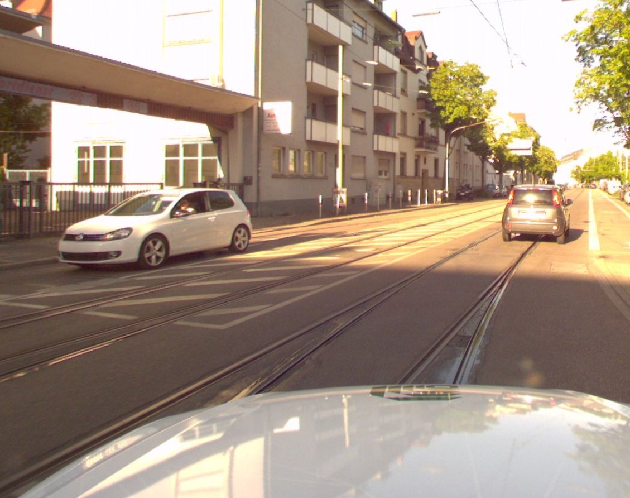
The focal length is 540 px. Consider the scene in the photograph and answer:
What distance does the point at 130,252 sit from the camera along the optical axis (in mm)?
10110

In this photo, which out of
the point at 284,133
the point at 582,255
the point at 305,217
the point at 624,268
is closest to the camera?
the point at 624,268

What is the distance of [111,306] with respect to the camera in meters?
7.15

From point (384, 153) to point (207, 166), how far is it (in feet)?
40.8

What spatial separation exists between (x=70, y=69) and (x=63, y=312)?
1115cm

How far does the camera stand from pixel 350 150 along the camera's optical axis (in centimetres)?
3142

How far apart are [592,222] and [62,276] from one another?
18.7 meters

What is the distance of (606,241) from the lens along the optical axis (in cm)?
1368

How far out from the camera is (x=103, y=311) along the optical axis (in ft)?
22.7

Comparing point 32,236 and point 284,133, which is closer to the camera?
point 32,236

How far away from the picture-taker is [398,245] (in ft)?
43.3

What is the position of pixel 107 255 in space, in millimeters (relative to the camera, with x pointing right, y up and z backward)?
(-3439, -60, -10051)

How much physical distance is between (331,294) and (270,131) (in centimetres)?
1696

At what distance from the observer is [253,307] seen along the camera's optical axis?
6923mm

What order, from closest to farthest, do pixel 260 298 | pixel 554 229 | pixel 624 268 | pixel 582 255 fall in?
pixel 260 298 < pixel 624 268 < pixel 582 255 < pixel 554 229

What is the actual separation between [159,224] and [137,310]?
3.83 metres

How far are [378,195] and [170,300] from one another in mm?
22416

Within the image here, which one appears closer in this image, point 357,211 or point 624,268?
point 624,268

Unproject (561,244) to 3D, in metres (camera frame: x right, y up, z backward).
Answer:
(6.18, 0.06, -12.84)

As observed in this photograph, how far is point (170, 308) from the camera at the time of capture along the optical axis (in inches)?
277

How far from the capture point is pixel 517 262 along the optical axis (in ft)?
34.4

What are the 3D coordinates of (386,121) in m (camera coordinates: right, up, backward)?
(5.21, 9.01, -37.74)

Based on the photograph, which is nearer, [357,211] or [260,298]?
[260,298]
